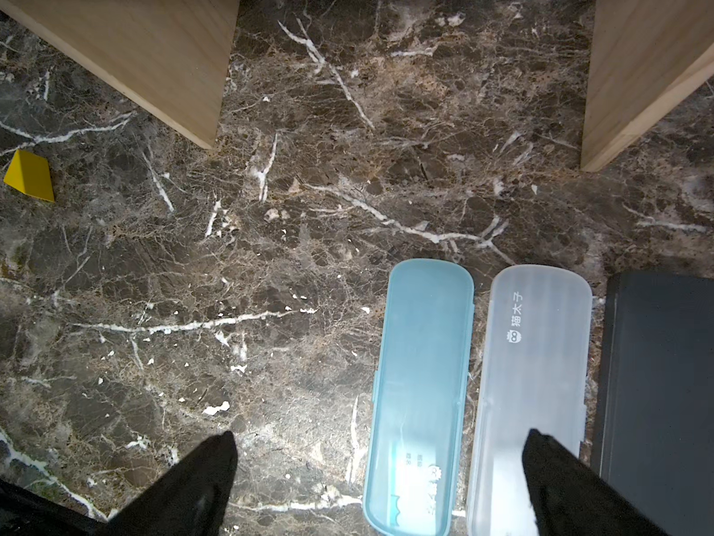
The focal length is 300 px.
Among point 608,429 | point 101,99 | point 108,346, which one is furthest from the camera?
point 101,99

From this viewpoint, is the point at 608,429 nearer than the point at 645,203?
Yes

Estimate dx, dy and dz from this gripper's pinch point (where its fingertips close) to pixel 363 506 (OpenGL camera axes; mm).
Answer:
(0, -138, -160)

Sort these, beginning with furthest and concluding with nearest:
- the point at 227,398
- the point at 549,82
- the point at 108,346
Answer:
the point at 108,346 > the point at 227,398 > the point at 549,82

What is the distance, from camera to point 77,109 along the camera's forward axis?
1.354 ft

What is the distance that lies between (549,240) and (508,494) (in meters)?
0.197

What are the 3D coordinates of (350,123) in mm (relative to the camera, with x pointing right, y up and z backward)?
(-6, 138, -314)

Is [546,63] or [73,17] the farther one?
[546,63]

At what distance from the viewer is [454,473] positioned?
237 millimetres

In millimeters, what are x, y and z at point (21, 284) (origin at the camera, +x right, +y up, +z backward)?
(-417, -19, -401)

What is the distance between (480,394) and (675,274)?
0.545ft

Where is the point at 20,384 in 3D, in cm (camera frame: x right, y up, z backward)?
(-40.1, -13.1, -38.2)

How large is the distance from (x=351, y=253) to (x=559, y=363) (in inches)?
7.78

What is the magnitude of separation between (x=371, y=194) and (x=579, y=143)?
0.624ft

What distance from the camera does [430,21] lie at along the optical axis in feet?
0.999

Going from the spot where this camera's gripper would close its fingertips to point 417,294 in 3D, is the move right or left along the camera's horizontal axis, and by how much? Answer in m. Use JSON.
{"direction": "right", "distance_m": 0.048}

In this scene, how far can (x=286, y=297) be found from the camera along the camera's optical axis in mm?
307

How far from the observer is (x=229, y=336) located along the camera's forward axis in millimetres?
319

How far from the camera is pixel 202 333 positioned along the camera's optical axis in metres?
0.327

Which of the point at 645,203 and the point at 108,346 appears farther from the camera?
the point at 108,346

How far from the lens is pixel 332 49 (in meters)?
0.329

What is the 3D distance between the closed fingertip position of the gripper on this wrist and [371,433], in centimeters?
18.5

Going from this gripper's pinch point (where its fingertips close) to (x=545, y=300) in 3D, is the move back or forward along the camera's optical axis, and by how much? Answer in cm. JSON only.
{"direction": "forward", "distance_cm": 14.0}

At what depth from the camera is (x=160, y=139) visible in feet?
1.226

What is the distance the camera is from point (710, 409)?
19.3cm

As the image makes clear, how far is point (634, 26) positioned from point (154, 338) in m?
0.492

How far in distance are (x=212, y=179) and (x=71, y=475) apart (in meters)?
0.342
